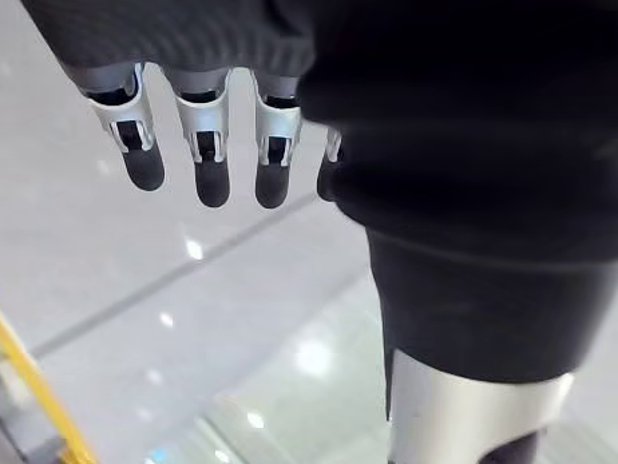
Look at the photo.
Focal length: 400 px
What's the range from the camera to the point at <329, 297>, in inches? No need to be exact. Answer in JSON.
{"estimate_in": 28}
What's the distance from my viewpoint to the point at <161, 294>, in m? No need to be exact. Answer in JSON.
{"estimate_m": 0.58}
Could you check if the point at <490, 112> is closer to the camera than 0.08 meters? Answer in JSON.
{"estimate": true}
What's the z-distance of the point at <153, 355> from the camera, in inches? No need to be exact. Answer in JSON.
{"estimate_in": 20}
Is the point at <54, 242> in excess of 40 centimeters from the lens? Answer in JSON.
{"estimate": true}
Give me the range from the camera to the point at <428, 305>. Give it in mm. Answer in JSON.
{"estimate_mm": 65}
